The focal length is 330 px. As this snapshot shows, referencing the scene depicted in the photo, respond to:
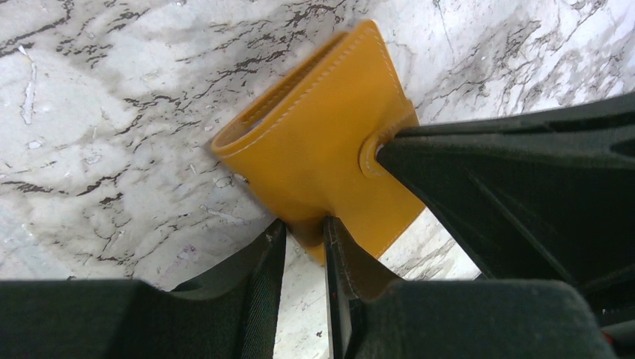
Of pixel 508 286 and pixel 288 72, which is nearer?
pixel 508 286

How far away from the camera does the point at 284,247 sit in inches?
5.40

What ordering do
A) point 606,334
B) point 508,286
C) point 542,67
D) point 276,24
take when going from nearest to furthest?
point 508,286
point 606,334
point 276,24
point 542,67

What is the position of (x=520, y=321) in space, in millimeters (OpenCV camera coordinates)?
(20, 13, 31)

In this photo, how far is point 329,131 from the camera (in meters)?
0.13

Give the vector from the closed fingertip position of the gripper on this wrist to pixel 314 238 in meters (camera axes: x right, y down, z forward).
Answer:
(0.004, 0.007, 0.000)

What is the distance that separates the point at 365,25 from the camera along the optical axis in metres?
0.12

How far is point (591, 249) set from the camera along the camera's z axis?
9.4cm

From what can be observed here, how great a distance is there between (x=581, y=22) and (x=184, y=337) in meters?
0.33

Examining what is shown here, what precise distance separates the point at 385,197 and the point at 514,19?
0.15 m

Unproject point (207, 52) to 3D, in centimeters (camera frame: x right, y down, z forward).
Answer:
(-3.8, -4.4, 10.9)

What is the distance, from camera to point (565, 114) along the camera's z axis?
4.11 inches

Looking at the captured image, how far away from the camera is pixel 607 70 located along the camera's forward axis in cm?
31.0

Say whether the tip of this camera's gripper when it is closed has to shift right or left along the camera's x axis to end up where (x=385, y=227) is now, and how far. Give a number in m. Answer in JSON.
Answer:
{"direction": "right", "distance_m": 0.040}

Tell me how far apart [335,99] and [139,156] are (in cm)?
7.2

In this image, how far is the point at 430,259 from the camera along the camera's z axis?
243 millimetres

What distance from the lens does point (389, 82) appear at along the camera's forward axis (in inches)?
5.23

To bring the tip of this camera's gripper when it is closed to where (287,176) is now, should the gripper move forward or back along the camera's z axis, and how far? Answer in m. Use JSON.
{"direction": "back", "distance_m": 0.022}

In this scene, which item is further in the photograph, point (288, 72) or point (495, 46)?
point (495, 46)

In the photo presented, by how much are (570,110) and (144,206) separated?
0.15 meters

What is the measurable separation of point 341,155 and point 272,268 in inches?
2.18

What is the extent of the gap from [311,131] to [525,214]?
7.9cm

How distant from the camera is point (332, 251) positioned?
0.332ft

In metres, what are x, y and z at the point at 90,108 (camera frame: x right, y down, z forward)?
(-0.069, -0.023, 0.096)

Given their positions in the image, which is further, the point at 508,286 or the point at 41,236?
the point at 41,236

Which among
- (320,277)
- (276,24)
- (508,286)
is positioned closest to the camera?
(508,286)

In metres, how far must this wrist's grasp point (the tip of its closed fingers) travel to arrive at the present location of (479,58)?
0.14
